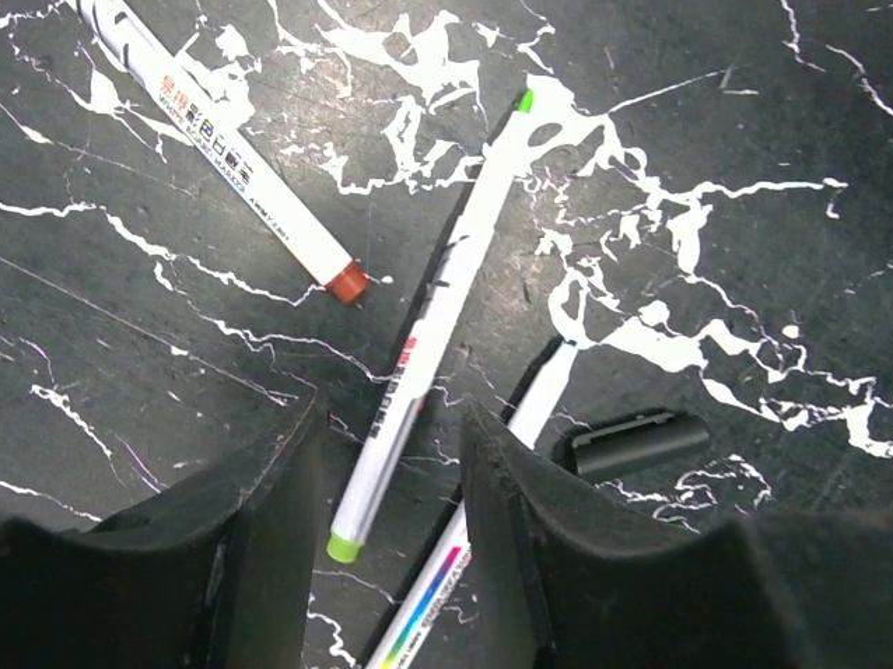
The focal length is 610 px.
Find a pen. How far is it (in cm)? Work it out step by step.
Location: (469, 241)
Endpoints: (337, 561), (530, 91)
Size in the image = sqrt((530 - 337)**2 + (561 - 91)**2) = 508 px
True size ~ 13.5 cm
Depth = focal length * true size / size in the image = 610 * 13.5 / 508 = 16.2 cm
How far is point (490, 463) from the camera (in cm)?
10.8
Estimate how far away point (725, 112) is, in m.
0.16
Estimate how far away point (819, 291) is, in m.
0.17
